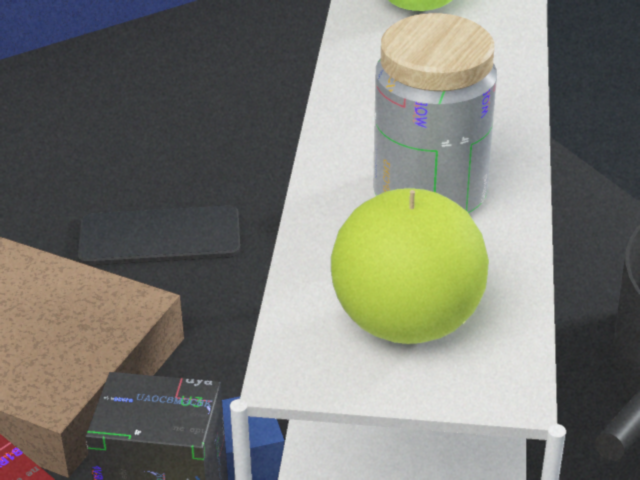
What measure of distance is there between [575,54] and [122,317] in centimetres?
203.5

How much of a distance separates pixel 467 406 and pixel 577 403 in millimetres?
522

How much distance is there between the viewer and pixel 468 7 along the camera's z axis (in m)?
0.996

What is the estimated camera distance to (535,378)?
27.31 inches

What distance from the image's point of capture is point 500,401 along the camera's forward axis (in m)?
0.681

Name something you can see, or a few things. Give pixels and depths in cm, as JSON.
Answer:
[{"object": "jar", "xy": [435, 108], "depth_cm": 73.9}]

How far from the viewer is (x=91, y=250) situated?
133.3 centimetres

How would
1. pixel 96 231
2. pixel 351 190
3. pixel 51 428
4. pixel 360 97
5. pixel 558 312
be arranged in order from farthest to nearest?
pixel 96 231
pixel 558 312
pixel 51 428
pixel 360 97
pixel 351 190

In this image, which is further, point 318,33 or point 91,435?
point 318,33

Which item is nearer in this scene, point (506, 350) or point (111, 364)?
point (506, 350)

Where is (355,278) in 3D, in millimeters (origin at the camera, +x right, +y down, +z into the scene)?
(18, 19, 677)

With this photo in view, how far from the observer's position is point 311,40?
1.662 metres

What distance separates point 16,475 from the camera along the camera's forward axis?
86.5 centimetres

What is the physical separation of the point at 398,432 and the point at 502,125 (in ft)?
0.701

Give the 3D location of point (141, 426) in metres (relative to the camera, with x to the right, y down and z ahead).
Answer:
(-0.120, 0.126, 0.916)

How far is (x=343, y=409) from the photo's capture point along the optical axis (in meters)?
0.678

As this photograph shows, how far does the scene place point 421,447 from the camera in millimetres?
892

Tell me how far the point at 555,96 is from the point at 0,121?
1.617 metres
